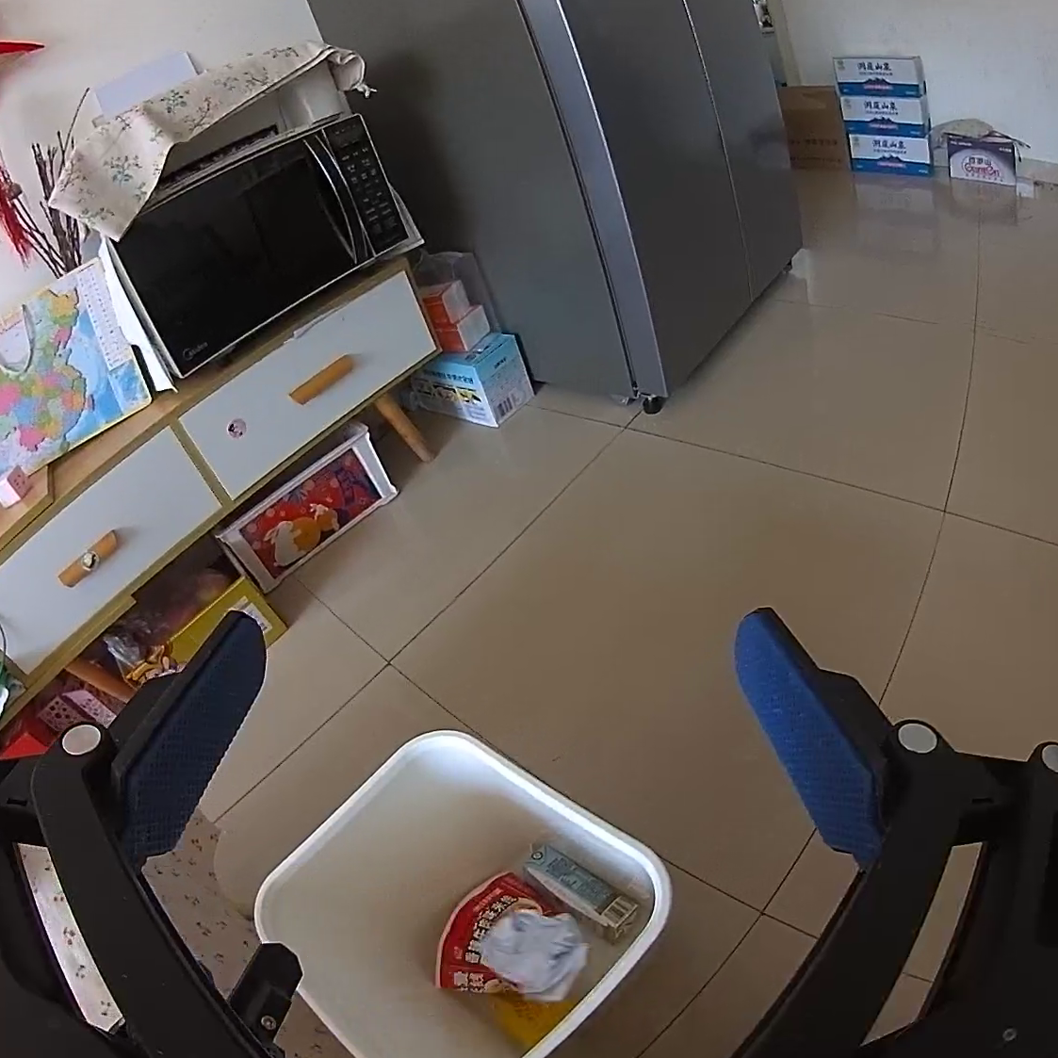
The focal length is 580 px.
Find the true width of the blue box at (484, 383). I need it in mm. 161 millimeters
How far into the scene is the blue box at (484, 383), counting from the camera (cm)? 116.3 centimeters
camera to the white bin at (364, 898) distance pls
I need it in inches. 14.0 inches
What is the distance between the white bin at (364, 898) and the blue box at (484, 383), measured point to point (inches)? 37.5 inches
